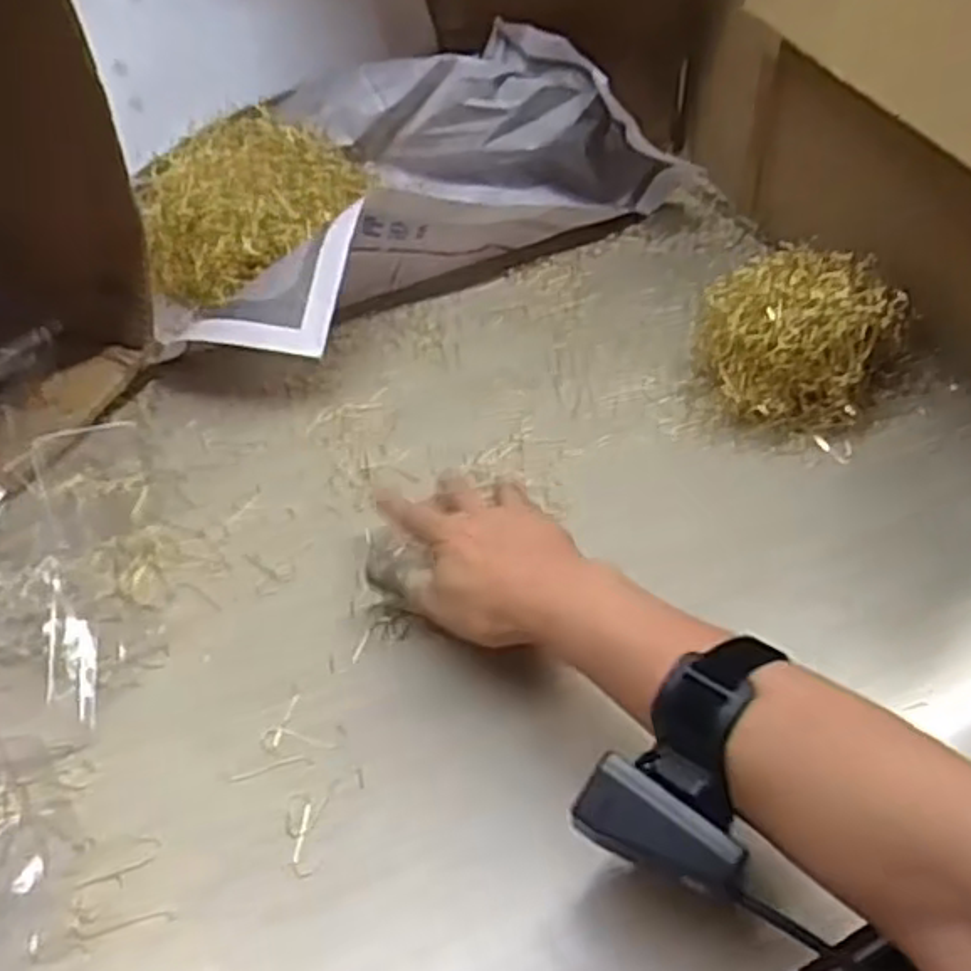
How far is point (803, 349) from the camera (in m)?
0.619
